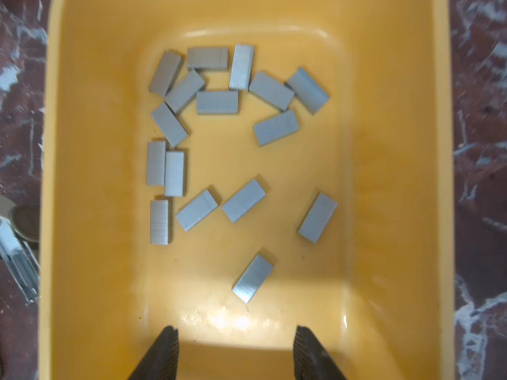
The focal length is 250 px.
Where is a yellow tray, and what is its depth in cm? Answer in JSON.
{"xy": [360, 25], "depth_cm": 13.8}
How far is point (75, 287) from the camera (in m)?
0.121
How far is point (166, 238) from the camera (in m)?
0.163
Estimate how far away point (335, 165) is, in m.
0.159
